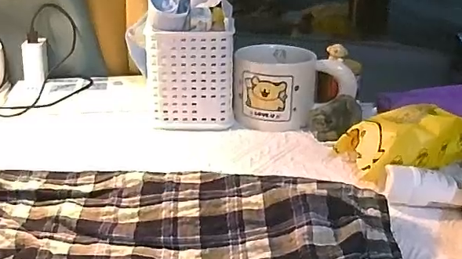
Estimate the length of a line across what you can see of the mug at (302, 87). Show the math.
True size ≈ 14.4 cm
Edge pixels: (234, 87), (356, 87)
Apparent size = 356 - 234 = 122 px
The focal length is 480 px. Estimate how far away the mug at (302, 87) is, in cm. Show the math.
Depth = focal length · true size / apparent size = 480 · 14.4 / 122 = 56.7 cm
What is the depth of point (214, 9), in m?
0.522
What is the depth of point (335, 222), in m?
0.324
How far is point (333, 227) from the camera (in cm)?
32.2
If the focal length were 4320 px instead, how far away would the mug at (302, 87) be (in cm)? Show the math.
Depth = focal length · true size / apparent size = 4320 · 14.4 / 122 = 509.9 cm
